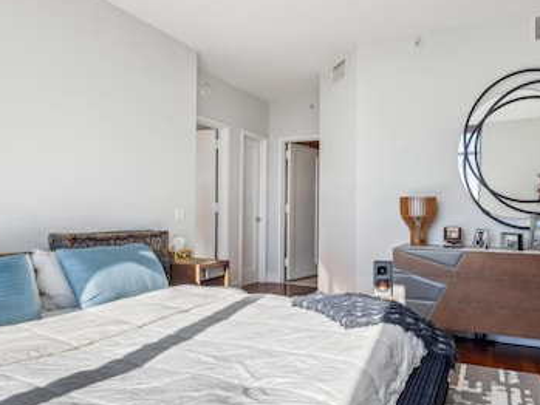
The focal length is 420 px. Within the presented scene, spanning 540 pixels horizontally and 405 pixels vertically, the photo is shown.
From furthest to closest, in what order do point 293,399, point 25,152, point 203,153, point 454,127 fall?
point 203,153 → point 454,127 → point 25,152 → point 293,399

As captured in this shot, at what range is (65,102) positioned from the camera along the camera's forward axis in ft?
10.1

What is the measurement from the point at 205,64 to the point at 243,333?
144 inches

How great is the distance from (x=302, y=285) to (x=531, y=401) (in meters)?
3.76

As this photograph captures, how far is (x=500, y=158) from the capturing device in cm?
337

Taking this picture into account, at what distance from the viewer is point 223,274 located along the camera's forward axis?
141 inches

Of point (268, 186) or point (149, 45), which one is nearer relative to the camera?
point (149, 45)

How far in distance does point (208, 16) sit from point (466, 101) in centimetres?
227

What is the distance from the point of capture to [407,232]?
3.76 metres

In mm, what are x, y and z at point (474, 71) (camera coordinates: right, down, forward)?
(1734, -1097, 3525)

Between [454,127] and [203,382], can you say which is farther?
[454,127]

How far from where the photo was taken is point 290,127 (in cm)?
585

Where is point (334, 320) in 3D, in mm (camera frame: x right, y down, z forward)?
(284, 513, 1784)

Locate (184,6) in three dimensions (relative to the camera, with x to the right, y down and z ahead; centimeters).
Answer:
(-65, -152, 345)

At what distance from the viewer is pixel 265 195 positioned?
19.4 feet

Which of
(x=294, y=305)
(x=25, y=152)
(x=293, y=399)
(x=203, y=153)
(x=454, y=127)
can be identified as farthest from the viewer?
(x=203, y=153)

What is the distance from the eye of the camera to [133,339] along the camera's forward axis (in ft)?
5.16

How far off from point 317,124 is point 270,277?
87.3 inches

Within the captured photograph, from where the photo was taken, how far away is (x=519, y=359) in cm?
295

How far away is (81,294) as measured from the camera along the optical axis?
2.31m

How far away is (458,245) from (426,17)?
189cm

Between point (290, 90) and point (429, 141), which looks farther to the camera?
point (290, 90)

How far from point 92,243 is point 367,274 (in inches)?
92.9
